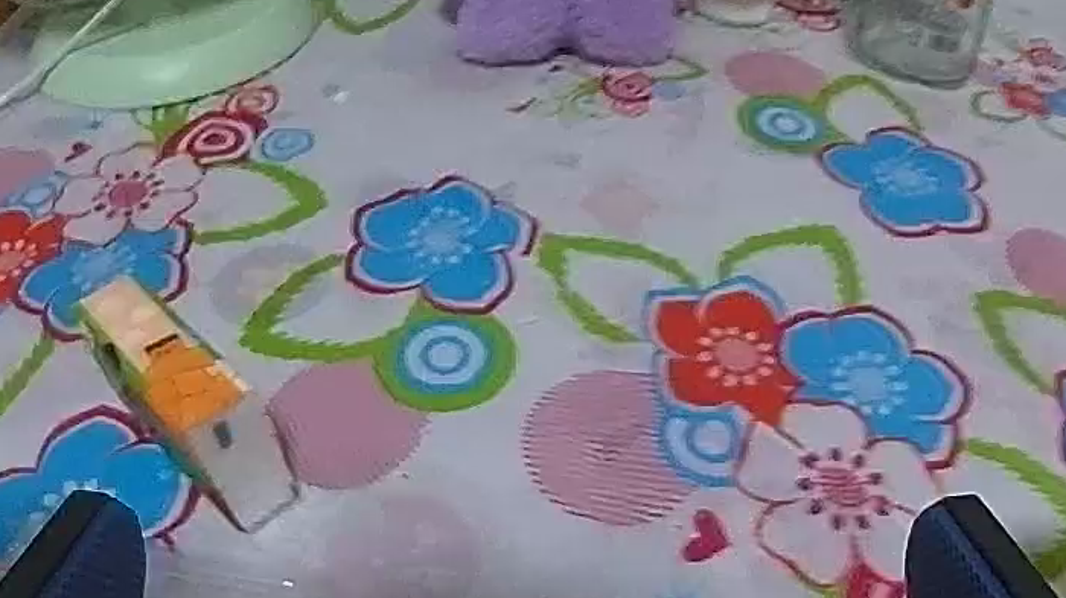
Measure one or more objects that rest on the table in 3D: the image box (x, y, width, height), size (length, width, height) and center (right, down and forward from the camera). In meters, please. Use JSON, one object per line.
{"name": "small orange white box", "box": [81, 278, 217, 253], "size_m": [0.072, 0.028, 0.054], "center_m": [-0.107, 0.036, 0.267]}

